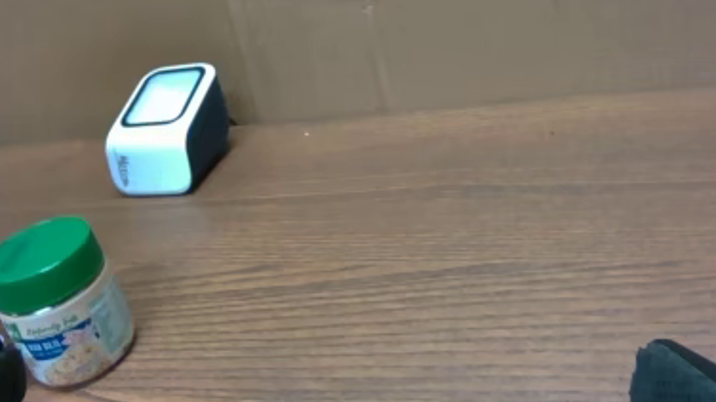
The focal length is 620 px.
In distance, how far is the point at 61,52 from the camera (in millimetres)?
718

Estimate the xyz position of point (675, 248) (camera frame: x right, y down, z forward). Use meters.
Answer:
(0.193, 0.028, 0.385)

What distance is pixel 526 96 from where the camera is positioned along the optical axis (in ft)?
1.991

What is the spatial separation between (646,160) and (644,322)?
0.583 ft

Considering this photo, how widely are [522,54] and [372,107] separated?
0.163 metres

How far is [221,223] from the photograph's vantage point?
1.700ft

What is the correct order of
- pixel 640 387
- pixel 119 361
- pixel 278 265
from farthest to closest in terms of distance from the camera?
1. pixel 278 265
2. pixel 119 361
3. pixel 640 387

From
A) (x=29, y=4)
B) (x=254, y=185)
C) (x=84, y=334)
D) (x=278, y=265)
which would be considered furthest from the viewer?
(x=29, y=4)

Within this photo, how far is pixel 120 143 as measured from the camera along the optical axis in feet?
1.854

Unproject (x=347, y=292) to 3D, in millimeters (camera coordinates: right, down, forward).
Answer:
(-7, 59, 410)

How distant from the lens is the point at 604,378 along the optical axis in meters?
0.316

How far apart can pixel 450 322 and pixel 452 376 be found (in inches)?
1.59

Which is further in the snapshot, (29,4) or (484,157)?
(29,4)

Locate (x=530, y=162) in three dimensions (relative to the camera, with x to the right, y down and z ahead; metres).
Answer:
(0.139, -0.032, 0.504)

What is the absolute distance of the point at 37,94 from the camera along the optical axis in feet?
2.505

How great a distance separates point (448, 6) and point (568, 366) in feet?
1.209

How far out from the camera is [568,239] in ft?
1.357

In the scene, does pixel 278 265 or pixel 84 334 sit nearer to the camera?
pixel 84 334

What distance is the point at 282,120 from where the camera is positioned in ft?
2.258

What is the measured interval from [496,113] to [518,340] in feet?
0.992

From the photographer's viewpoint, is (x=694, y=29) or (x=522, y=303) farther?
(x=694, y=29)

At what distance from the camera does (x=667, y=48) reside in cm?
55.1

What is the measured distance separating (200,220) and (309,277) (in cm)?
14.5
